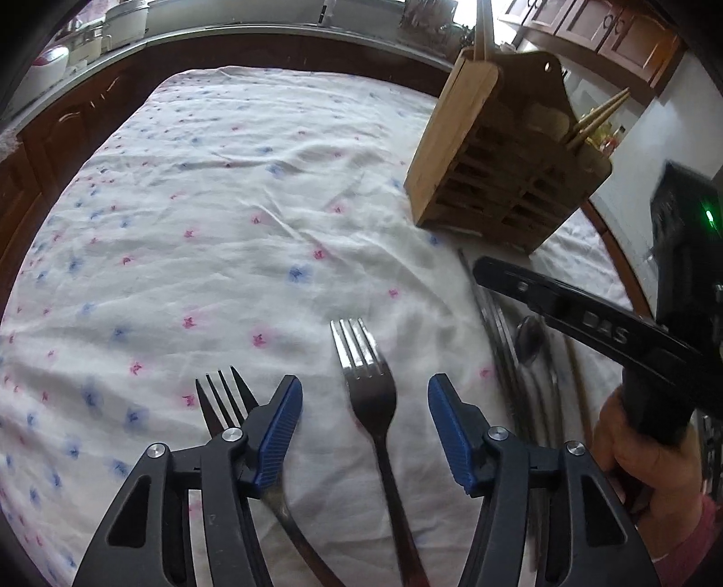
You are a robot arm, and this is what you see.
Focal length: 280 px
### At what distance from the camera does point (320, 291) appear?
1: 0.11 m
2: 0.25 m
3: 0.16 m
3: 0.16 m

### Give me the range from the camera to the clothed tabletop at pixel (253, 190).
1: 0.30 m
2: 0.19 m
2: 0.19 m

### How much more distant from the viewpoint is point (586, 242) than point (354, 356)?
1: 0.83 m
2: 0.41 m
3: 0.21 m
3: 0.21 m

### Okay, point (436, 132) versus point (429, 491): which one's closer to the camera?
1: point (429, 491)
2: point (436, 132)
1: point (429, 491)

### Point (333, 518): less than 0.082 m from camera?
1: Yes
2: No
2: No

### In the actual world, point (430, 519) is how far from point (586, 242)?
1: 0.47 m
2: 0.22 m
1: 0.47 m

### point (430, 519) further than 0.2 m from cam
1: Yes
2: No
2: No

